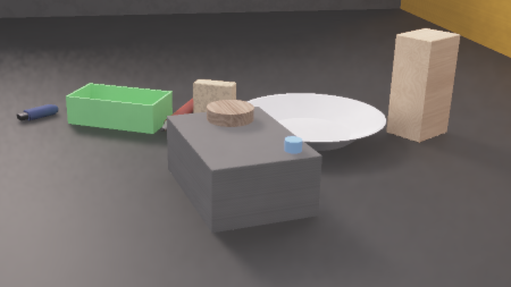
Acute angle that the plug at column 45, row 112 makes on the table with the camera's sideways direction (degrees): 47
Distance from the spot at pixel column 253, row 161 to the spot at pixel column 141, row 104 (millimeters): 241
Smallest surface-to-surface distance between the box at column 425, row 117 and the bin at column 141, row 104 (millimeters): 245
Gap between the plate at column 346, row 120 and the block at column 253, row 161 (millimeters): 8
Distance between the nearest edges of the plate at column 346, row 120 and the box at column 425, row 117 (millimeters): 7
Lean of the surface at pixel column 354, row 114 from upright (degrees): 58
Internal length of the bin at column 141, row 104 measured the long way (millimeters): 103
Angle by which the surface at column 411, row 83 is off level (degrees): 90
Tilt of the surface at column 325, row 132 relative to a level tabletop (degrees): 0
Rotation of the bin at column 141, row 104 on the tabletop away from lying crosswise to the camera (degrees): 15
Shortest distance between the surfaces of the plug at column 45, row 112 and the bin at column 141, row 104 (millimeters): 28
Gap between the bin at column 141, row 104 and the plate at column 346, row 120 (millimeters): 81
